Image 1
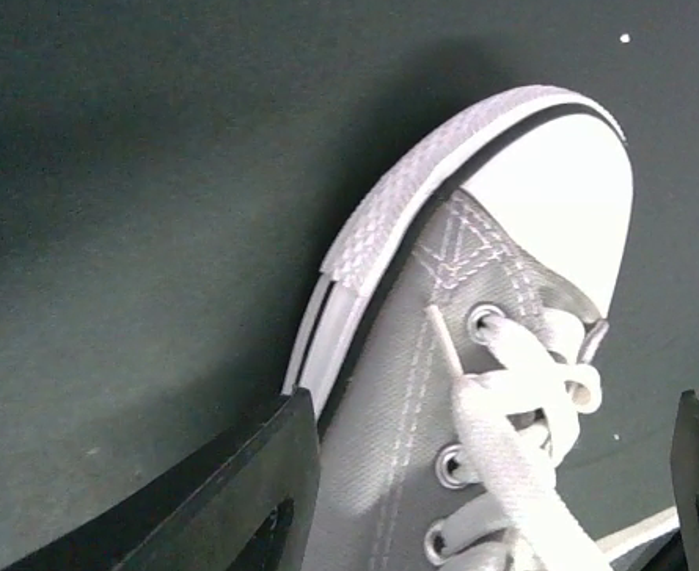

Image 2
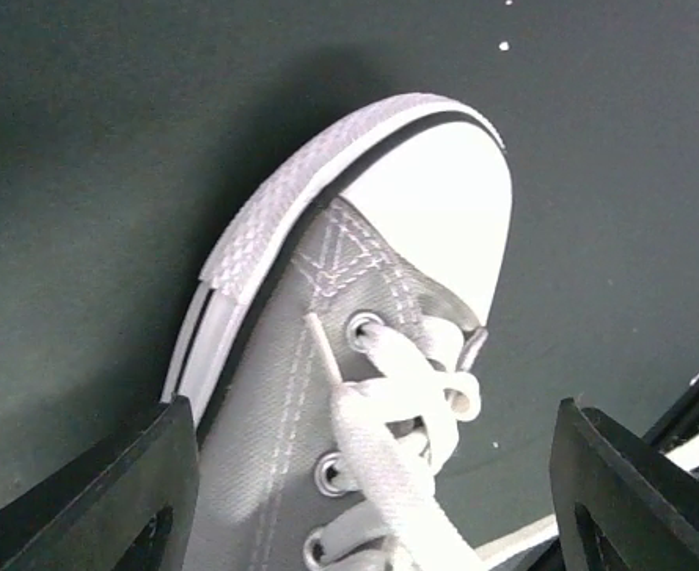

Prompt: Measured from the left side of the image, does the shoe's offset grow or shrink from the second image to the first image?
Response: grow

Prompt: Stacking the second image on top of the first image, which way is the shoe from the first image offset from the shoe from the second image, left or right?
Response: right

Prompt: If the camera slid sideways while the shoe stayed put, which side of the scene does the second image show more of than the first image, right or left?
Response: right

